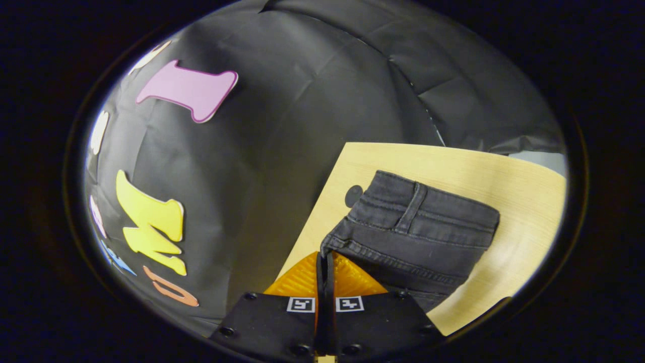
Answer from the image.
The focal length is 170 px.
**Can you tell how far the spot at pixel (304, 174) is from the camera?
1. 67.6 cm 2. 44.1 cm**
2

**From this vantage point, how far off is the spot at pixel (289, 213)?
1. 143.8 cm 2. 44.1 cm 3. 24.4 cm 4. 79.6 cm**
2

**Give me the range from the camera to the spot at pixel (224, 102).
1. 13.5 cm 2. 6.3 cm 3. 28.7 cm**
3

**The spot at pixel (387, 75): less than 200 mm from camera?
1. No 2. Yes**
1

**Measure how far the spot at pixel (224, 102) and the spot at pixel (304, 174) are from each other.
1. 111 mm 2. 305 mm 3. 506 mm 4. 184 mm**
2

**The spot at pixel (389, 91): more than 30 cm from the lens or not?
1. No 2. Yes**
2

